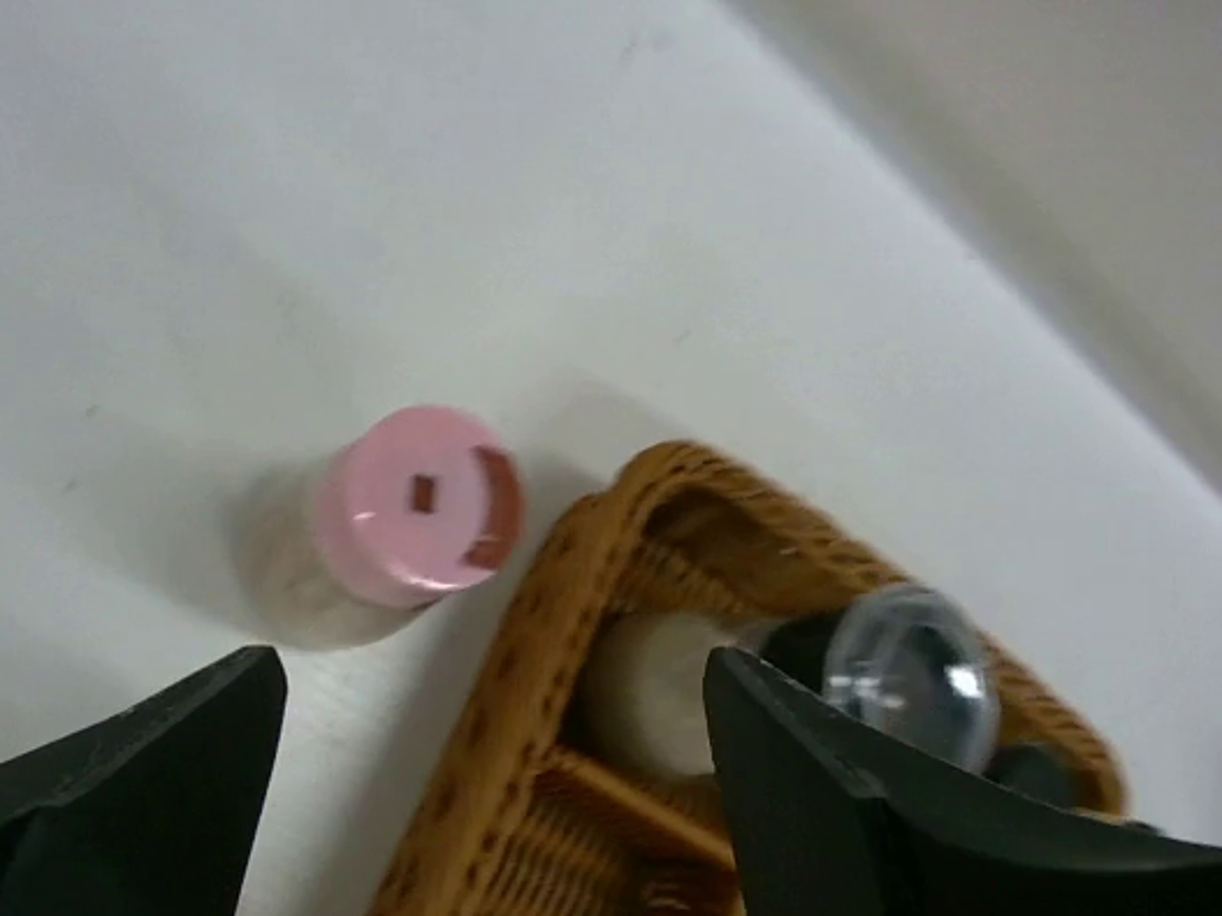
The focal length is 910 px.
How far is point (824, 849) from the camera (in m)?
0.091
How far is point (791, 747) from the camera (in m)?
0.102
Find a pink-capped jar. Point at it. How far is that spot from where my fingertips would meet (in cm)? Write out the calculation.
Where the fingertips would meet: pixel (490, 670), depth ≈ 14.9 cm
Pink-capped jar: pixel (409, 520), depth ≈ 21.6 cm
Forward = object depth − fingertip depth = 21.6 − 14.9 = 6.7 cm
Right of the fingertips ≈ -2.1 cm
Down from the fingertips ≈ -2.8 cm
Distance = √(forward² + right² + down²) = √(6.7² + (-2.1)² + (-2.8)²) = 7.6 cm
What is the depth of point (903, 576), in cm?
35.1
